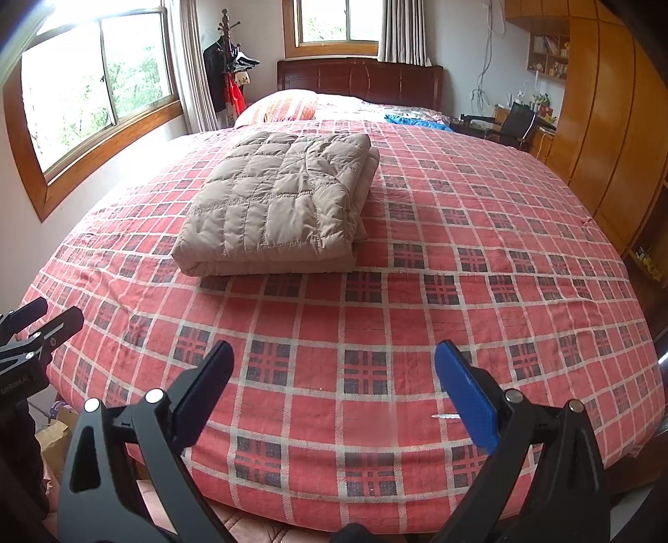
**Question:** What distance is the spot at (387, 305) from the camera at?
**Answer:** 24.0cm.

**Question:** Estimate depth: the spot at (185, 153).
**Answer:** 59.9cm.

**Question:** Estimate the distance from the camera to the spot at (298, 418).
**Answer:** 17.2cm.

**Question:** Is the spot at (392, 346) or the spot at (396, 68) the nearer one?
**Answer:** The spot at (392, 346).

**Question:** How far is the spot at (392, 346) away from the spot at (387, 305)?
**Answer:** 4.3cm.

